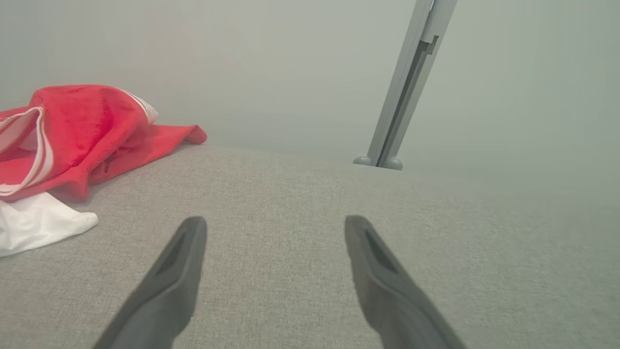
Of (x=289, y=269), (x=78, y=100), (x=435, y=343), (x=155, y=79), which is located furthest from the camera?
(x=155, y=79)

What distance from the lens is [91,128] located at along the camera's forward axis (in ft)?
0.992

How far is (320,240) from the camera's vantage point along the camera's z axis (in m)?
0.297

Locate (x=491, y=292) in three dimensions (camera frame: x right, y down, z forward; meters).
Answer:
(0.142, 0.093, 0.284)

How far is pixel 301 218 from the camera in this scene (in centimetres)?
31.7

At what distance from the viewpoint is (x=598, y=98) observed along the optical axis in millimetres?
750

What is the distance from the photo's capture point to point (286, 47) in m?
0.655

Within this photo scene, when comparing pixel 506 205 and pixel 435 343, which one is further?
pixel 506 205

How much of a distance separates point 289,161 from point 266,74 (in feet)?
1.012

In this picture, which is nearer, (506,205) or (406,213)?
(406,213)

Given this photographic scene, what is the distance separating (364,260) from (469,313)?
21.8 centimetres

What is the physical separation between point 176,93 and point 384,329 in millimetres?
692

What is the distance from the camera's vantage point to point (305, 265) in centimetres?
26.7

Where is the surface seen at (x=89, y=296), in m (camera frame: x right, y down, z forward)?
(-0.139, 0.077, 0.208)

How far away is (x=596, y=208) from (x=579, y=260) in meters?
0.206

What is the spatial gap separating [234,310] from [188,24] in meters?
0.559

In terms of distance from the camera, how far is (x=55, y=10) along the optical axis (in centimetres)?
57.9

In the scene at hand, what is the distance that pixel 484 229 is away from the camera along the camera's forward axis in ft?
1.206

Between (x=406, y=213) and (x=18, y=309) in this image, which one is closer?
(x=18, y=309)

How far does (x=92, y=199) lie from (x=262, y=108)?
1.516ft

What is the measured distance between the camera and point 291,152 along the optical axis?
765 millimetres

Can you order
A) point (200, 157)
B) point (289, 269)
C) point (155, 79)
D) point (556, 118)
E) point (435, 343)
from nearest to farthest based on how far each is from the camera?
point (435, 343)
point (289, 269)
point (200, 157)
point (155, 79)
point (556, 118)

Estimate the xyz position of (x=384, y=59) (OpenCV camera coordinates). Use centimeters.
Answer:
(14.1, -21.7, 68.4)
